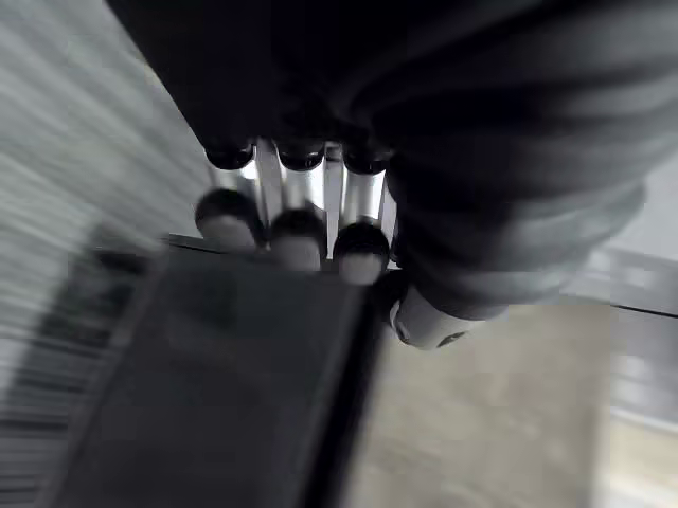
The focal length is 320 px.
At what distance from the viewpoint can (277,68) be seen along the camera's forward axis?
0.208 feet

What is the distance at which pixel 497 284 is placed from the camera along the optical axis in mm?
74

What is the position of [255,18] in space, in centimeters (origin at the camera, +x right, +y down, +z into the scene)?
(-1.6, -4.3, 5.5)

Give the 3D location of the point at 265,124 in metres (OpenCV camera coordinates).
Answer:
(-0.021, -0.036, 0.080)

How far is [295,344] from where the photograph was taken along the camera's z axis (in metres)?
0.323

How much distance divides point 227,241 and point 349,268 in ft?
0.140

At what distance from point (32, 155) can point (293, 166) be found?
0.704 m

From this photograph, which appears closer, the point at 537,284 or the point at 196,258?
the point at 537,284

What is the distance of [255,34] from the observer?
0.190 ft

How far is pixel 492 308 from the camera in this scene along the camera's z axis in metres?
0.081

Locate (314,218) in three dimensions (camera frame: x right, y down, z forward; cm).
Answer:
(-1.1, -1.6, 10.6)

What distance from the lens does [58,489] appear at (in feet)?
1.218

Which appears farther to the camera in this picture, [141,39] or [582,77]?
[141,39]

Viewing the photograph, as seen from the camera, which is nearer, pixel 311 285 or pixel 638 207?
pixel 638 207

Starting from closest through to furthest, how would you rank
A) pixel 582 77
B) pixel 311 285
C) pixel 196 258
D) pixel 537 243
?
1. pixel 582 77
2. pixel 537 243
3. pixel 311 285
4. pixel 196 258

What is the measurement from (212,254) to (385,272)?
356 millimetres

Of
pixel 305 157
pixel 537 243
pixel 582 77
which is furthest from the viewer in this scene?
pixel 305 157

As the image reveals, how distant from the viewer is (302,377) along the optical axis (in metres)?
0.307

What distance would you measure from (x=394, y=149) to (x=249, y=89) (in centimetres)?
3.5

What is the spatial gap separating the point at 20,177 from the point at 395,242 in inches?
28.62

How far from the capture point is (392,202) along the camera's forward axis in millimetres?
92

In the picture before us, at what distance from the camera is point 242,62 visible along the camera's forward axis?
0.211ft

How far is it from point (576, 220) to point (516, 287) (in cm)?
1.9
